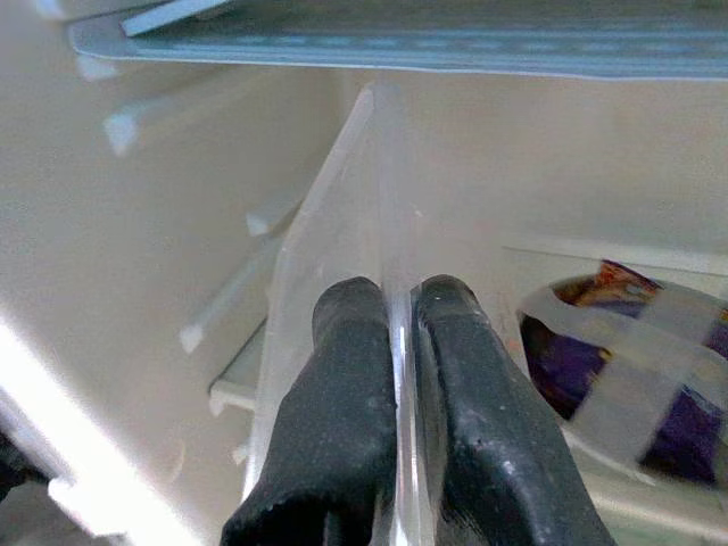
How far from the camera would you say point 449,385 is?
0.203 ft

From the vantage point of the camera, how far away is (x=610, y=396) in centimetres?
22.7

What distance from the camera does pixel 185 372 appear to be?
283 millimetres

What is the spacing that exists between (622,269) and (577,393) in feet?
0.34

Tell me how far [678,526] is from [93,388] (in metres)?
0.28

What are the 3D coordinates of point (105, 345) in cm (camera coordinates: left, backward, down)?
(13.0, -22.8, 3.7)

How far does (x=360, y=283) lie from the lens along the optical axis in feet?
0.31

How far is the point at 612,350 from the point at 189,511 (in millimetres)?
287

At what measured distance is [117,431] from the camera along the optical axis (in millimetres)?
244

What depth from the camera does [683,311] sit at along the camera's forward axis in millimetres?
263

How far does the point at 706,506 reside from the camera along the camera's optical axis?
19.6cm

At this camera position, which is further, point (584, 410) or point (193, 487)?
point (193, 487)

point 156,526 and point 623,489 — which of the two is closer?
point 623,489

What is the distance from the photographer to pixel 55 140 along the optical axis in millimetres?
189

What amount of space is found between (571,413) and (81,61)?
0.900ft

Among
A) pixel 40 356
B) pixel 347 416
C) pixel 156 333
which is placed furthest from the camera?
pixel 156 333

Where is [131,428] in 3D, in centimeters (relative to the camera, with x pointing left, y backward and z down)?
(13.0, -25.3, 8.7)

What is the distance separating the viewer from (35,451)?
208 millimetres

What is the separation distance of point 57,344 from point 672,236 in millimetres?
409

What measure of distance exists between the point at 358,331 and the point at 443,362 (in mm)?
14

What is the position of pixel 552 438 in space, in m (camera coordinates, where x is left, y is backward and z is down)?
(-0.024, -0.059, 0.021)

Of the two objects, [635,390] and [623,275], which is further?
[623,275]

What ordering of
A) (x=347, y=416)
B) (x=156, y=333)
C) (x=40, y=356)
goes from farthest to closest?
(x=156, y=333)
(x=40, y=356)
(x=347, y=416)
